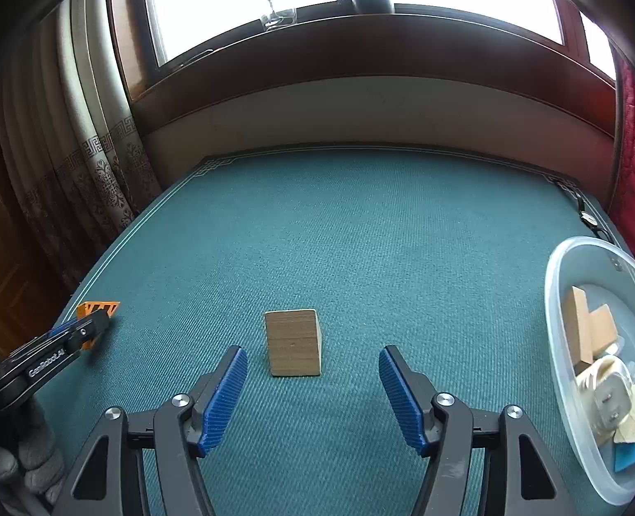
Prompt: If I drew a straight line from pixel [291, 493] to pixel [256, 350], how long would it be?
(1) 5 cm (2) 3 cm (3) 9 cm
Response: 3

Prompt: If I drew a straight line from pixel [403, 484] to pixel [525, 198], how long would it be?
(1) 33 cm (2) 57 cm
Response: 1

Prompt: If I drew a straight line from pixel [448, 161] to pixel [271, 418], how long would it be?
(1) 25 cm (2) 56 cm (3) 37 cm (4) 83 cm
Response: 3

